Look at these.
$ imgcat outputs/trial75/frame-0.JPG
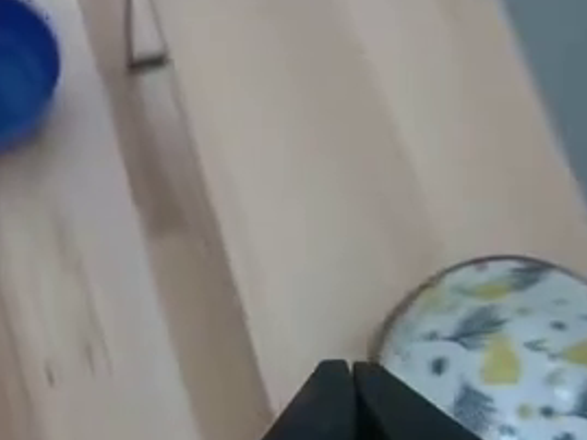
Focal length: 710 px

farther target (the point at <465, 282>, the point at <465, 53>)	point at <465, 53>
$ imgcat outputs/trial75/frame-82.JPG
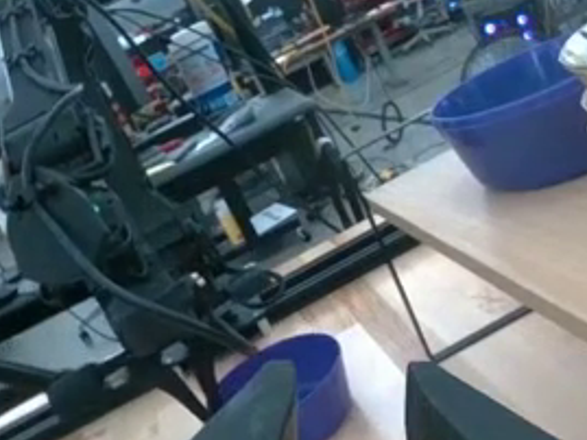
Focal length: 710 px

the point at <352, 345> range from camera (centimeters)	65.2
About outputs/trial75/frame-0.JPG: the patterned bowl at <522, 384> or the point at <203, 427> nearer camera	patterned bowl at <522, 384>
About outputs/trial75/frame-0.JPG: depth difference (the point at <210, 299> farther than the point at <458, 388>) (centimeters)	18.1
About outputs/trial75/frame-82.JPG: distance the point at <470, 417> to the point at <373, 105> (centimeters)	427.7
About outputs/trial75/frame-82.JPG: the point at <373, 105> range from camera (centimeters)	427.7
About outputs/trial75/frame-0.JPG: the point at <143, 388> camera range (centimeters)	45.7
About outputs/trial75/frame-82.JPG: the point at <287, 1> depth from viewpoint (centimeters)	407.5
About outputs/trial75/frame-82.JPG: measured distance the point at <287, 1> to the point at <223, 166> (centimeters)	303.5
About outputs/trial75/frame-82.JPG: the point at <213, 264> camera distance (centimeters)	76.4
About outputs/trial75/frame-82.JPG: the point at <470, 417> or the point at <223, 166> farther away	point at <223, 166>
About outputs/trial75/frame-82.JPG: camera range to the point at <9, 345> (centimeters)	120.6
